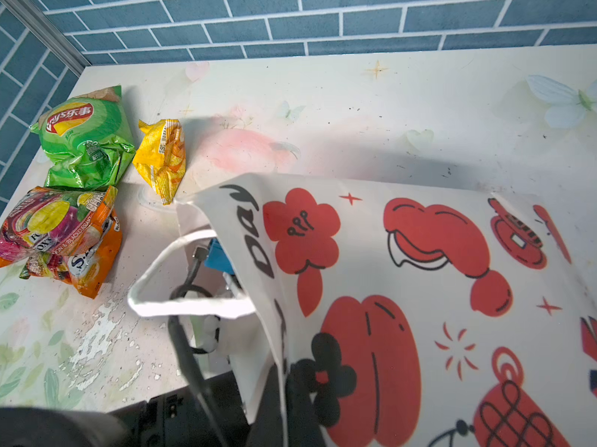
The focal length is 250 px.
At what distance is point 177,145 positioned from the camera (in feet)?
1.141

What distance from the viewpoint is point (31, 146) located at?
1.701 feet

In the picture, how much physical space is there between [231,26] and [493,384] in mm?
551

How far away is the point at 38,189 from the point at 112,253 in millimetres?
139

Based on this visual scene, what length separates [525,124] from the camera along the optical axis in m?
0.335

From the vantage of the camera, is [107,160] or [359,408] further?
[107,160]

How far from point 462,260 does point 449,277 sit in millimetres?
16

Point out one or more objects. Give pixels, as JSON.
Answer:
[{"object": "white cord handle", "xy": [158, 271]}]

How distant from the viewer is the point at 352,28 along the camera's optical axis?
1.356 feet

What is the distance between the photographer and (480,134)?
33.9 cm

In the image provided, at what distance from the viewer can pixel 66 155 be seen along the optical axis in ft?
1.237

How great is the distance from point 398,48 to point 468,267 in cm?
39.8

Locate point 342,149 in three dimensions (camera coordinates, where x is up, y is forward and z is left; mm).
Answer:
(95, 364, -60)

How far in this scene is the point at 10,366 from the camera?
0.330 metres

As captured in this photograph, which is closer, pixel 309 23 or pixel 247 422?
pixel 247 422

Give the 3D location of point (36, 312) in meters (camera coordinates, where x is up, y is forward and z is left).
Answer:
(-0.128, 0.354, 0.402)

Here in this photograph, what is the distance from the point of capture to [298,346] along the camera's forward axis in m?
0.106
